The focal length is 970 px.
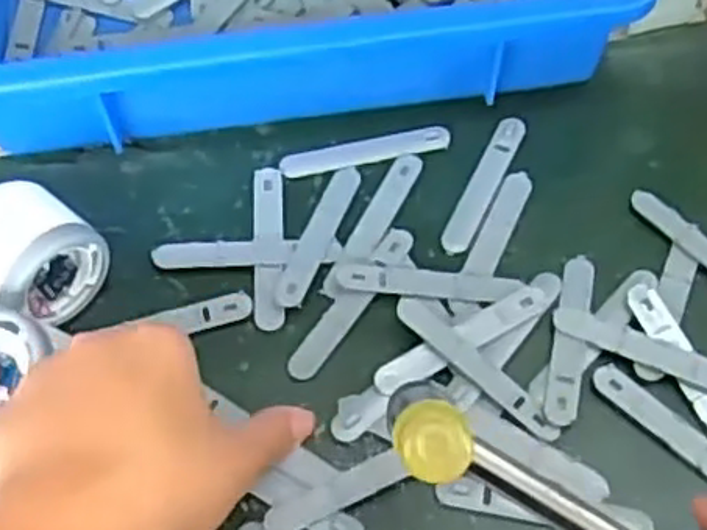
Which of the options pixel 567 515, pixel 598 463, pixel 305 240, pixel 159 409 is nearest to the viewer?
pixel 567 515

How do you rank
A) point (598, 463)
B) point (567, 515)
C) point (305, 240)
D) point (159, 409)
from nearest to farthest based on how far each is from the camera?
point (567, 515) → point (159, 409) → point (598, 463) → point (305, 240)

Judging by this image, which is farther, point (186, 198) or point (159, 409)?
point (186, 198)

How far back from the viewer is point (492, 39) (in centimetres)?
51.2

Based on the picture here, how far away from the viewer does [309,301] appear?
0.49m

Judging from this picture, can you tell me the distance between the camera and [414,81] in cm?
53.9

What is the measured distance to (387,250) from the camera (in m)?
0.50

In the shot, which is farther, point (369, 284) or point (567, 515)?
point (369, 284)

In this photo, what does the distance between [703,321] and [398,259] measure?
0.502ft

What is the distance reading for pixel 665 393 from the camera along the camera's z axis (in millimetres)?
460

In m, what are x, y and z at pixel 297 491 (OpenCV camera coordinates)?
(-0.025, 0.102, 0.438)

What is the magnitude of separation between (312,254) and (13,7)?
0.826 feet

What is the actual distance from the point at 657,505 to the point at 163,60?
327mm

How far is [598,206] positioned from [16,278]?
29.6 centimetres

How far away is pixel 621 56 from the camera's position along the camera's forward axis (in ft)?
1.87

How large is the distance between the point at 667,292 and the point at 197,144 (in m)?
0.27

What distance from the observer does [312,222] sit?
1.681 ft

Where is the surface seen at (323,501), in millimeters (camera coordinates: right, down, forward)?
(-13, 106, 436)

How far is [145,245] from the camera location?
0.51m

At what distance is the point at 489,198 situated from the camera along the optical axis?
522mm

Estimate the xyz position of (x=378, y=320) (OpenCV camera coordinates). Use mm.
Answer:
(12, 27, 480)

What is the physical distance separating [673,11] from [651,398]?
0.771 ft

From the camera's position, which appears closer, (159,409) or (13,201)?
(159,409)
